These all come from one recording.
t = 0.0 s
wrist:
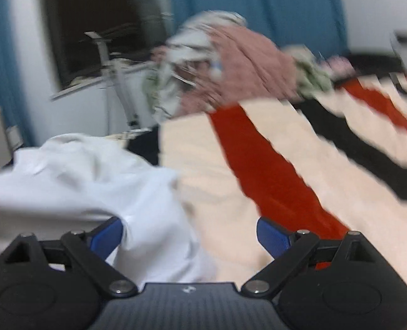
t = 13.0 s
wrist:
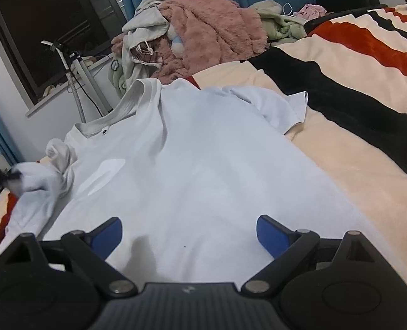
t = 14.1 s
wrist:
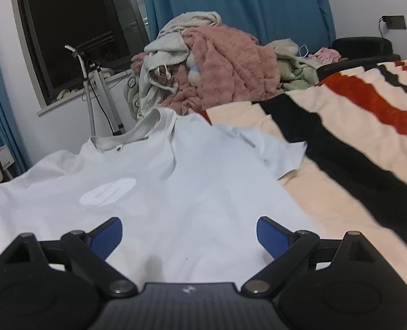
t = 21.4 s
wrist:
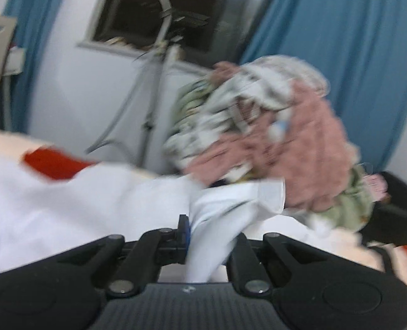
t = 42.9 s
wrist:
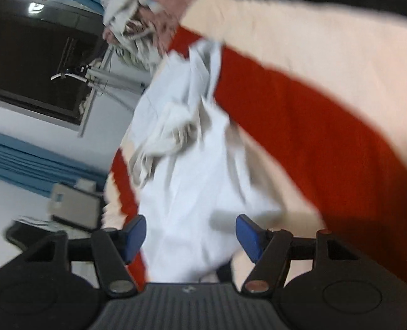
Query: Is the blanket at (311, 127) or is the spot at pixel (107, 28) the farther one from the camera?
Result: the spot at pixel (107, 28)
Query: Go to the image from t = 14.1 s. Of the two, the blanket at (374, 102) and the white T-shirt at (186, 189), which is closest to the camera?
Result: the white T-shirt
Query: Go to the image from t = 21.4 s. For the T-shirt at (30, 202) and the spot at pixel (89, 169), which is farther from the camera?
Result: the spot at pixel (89, 169)
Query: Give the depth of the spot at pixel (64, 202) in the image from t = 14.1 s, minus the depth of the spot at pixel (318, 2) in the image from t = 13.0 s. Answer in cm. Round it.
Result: -91cm
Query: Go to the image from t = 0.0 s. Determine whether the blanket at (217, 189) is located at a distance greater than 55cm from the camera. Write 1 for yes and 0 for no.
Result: 0
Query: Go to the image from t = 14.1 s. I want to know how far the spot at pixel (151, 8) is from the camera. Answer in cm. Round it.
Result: ~125cm
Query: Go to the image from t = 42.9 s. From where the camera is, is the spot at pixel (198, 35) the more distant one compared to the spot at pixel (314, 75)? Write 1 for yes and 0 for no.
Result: 1
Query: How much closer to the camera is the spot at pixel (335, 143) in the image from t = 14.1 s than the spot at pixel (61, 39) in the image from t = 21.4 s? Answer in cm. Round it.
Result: 82cm
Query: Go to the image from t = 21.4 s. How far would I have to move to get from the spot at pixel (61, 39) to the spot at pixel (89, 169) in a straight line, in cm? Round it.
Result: ~148cm
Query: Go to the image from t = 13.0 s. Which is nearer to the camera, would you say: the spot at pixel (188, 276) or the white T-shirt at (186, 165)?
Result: the spot at pixel (188, 276)
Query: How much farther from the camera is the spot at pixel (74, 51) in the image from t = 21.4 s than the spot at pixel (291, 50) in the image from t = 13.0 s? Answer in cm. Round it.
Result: 77cm
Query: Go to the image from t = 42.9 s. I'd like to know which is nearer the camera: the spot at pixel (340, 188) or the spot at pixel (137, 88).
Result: the spot at pixel (340, 188)
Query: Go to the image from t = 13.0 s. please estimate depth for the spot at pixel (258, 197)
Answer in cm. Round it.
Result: ~18cm
